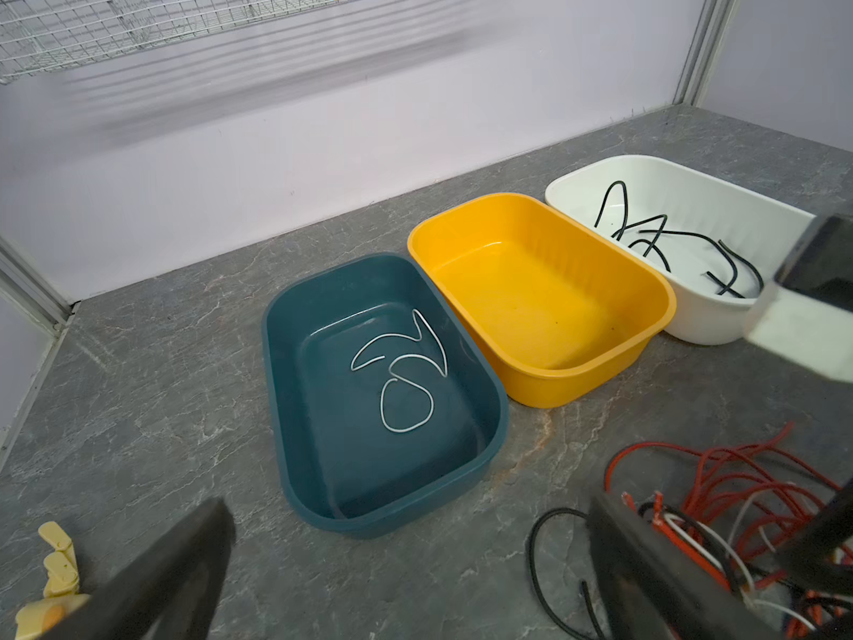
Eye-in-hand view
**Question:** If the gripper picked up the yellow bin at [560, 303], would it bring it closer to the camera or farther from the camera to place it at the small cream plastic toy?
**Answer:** closer

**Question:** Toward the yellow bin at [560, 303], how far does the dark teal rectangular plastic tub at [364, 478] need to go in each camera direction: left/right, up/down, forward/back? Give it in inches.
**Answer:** right by 7.9, then up by 5.4, then forward by 3.8

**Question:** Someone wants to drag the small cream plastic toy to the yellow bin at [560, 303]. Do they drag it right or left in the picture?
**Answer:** right

